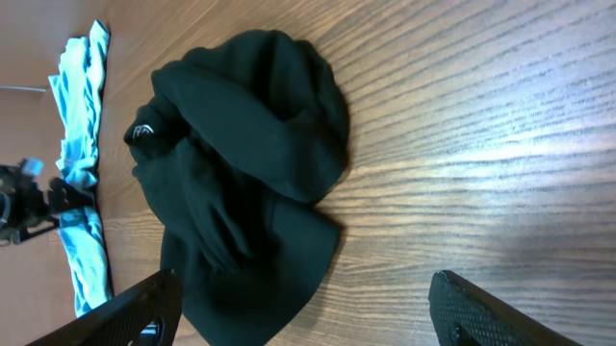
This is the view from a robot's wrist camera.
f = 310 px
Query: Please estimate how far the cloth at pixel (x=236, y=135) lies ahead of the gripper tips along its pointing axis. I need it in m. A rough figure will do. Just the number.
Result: 0.14
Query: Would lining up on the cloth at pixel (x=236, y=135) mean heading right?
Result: No
